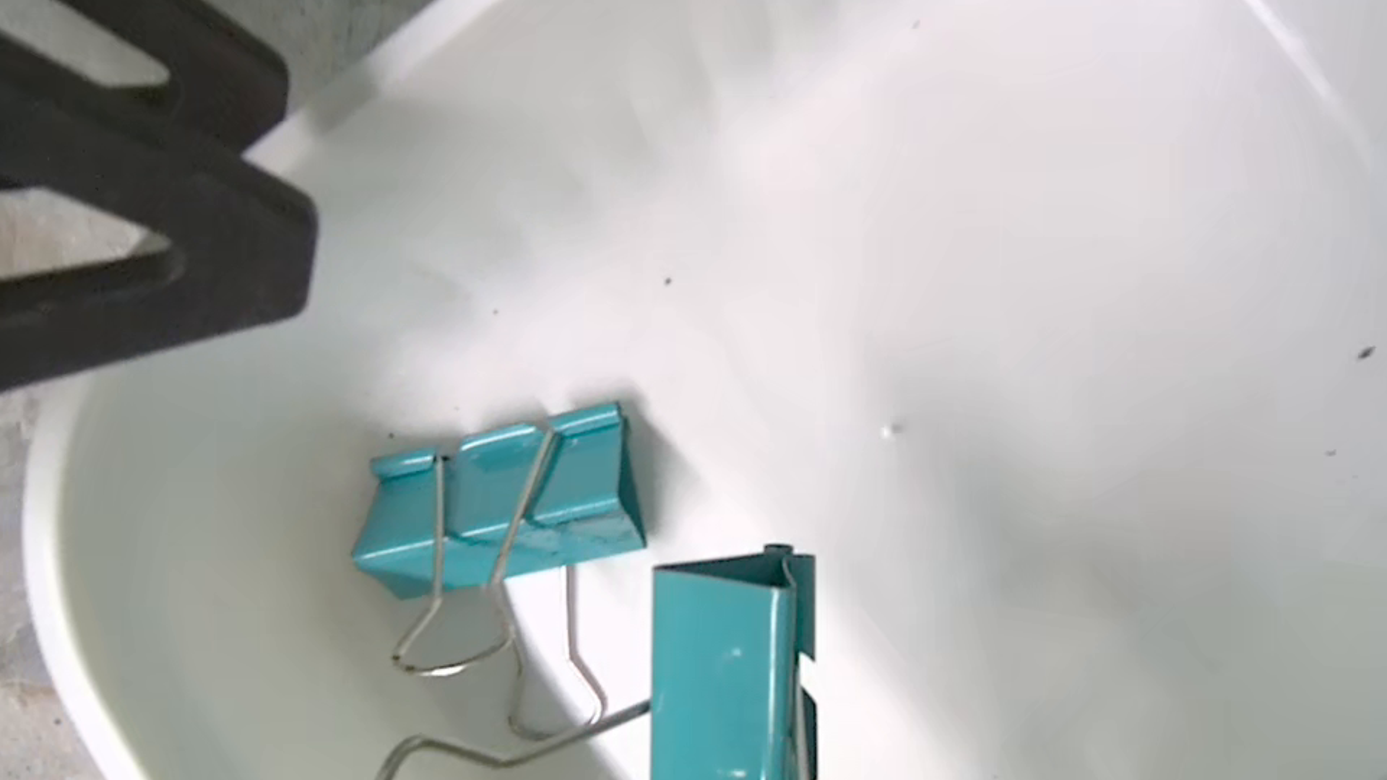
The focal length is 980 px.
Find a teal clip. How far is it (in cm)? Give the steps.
Position in the image: (734, 607)
Endpoints: (652, 765), (815, 768)
Apparent size = √((815 − 652)² + (768 − 765)²) = 163 px
Actual size ≈ 2.1 cm
Depth = focal length × actual size ÷ apparent size = 980 × 2.1 ÷ 163 = 12.6 cm
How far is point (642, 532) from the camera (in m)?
0.19
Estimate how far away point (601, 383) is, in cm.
19.6
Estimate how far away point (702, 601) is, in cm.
12.3
